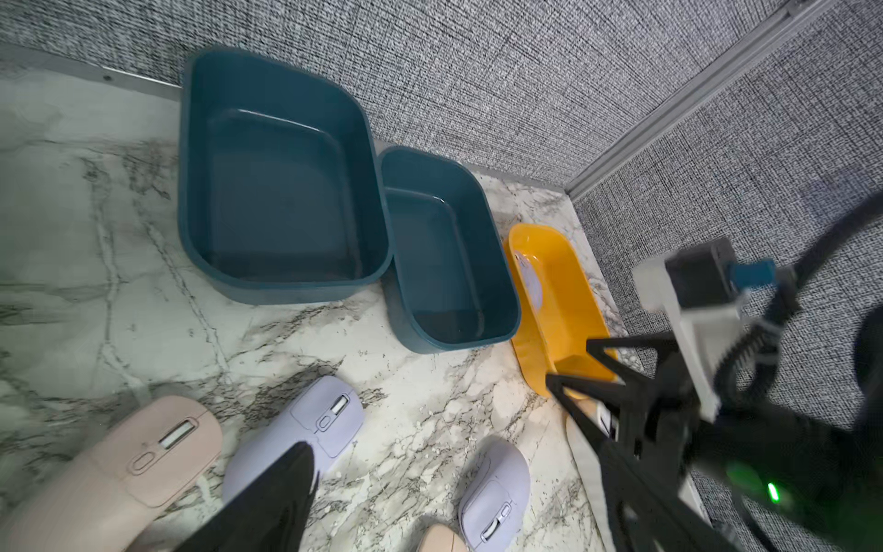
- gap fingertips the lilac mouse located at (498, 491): 25.7cm
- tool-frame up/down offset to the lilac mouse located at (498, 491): 22.2cm down
